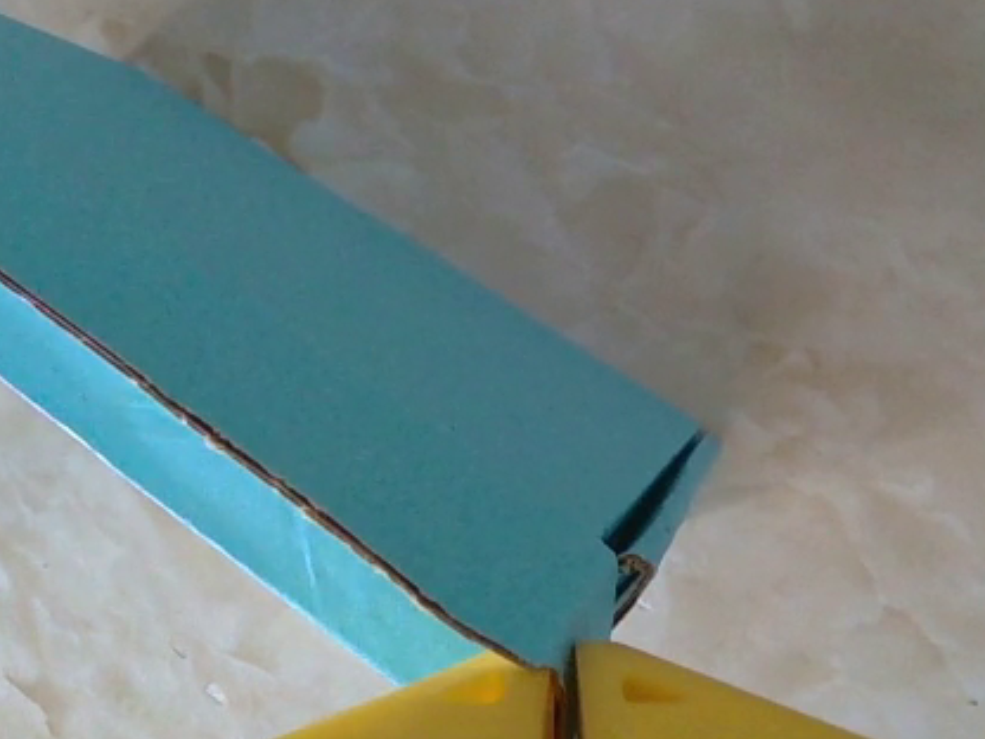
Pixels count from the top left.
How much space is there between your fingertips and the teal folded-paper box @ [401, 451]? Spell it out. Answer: Three centimetres.
